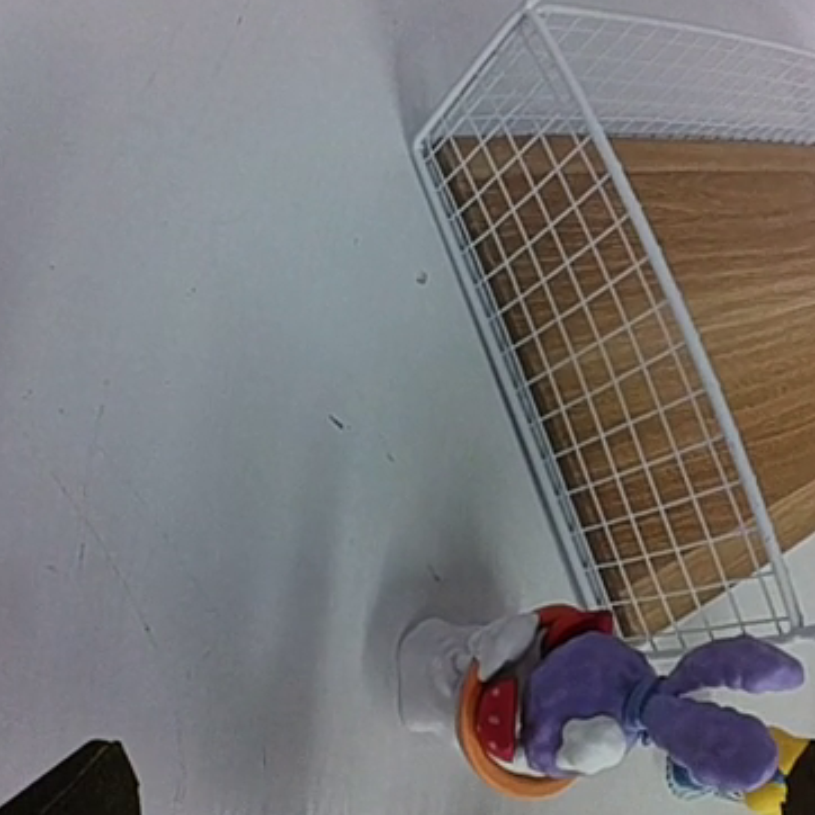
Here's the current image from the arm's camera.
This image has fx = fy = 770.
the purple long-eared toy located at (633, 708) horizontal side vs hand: Right
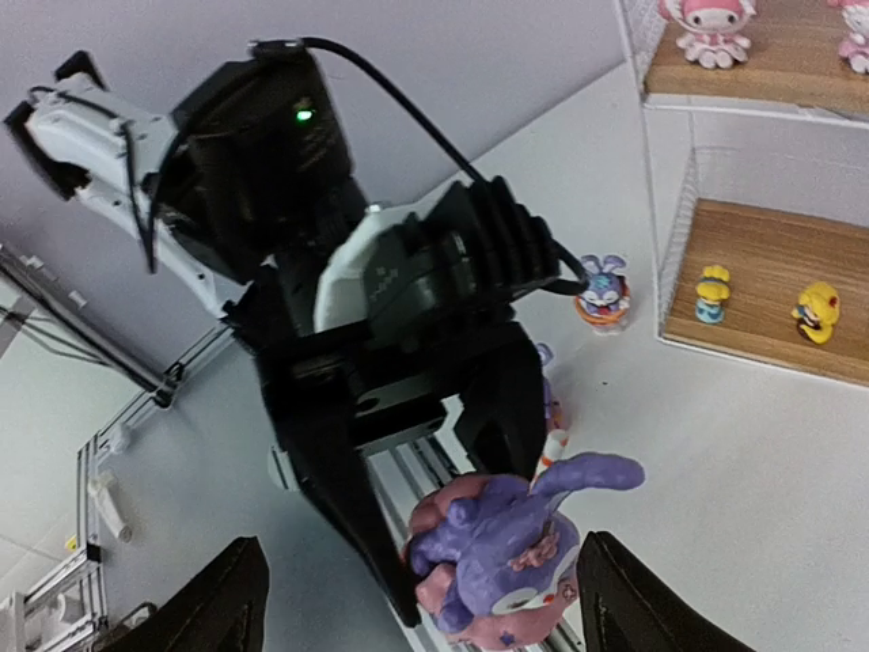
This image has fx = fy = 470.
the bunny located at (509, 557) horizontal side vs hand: Right
